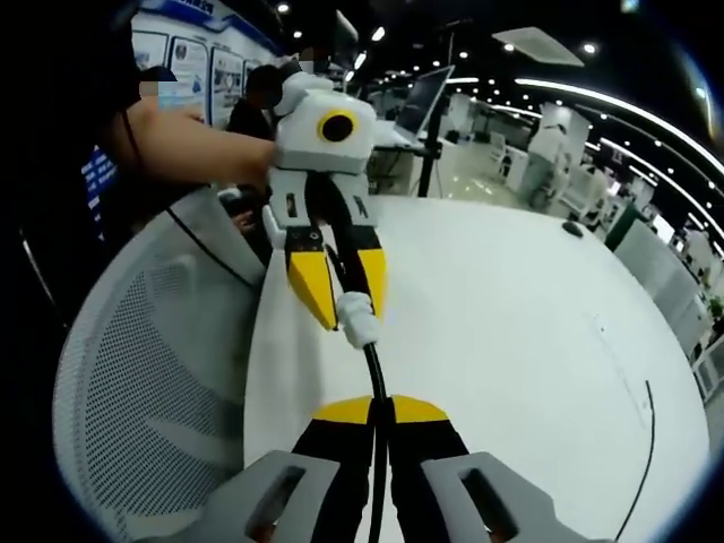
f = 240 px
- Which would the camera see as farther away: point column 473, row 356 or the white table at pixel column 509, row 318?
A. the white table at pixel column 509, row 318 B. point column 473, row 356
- A
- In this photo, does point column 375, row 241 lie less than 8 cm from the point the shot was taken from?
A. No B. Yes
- A
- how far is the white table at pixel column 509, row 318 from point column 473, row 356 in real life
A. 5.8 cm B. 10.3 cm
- B
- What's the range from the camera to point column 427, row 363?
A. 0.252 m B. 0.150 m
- A
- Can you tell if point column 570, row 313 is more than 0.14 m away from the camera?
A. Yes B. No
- A
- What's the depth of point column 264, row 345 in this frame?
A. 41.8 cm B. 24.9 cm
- B
